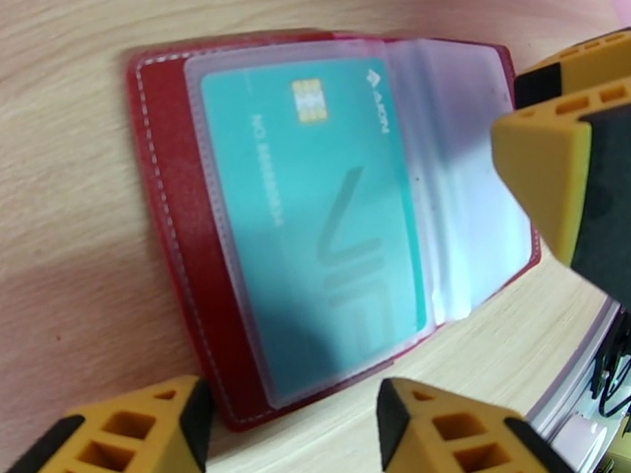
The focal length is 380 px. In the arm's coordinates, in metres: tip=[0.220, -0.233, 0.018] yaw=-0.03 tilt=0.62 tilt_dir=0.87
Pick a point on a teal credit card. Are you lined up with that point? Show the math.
Teal credit card: at (320, 209)
Spot straight below the gripper: (290, 387)
Gap right in the picture ≈ 0.008 m
Gap up in the picture ≈ 0.049 m
Picture right, in the arm's axes = (cos(yaw), sin(yaw)) = (cos(-0.03), sin(-0.03)) = (1.000, -0.030)
Picture up, in the arm's axes = (-sin(yaw), cos(yaw)) = (0.030, 1.000)
Move = gap right * picture right + gap up * picture up = 0.008 * (1.000, -0.030) + 0.049 * (0.030, 1.000) = (0.009, 0.049) m
Goal = tip + move = (0.220, -0.233) + (0.009, 0.049) = (0.229, -0.184) m
Distance to move = sqrt(0.009^2 + 0.049^2) = 0.050 m
Lined up (within 0.02 m)? 0.050 >= 0.02, so no
